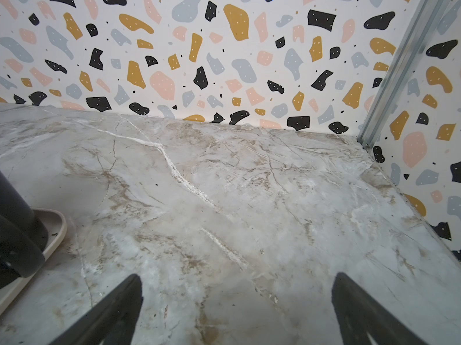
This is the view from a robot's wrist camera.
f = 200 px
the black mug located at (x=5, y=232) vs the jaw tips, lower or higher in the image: higher
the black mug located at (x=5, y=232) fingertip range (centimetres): 16.9
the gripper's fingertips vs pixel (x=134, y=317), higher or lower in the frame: higher
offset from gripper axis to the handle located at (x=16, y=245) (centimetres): 16.1 to the left, 2.3 down
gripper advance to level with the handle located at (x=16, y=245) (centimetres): 4.6
